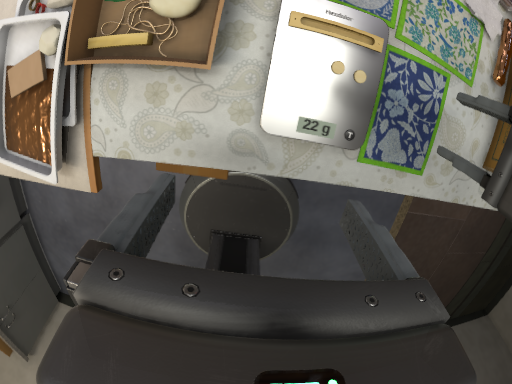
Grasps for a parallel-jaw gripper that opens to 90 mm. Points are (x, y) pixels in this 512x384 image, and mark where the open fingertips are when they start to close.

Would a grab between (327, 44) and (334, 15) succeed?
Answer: Yes

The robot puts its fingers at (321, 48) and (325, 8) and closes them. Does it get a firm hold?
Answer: Yes

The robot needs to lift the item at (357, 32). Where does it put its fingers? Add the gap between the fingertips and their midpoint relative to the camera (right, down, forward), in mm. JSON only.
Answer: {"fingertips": [[334, 46], [339, 17]], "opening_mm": 46, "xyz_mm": [114, -225, 277]}

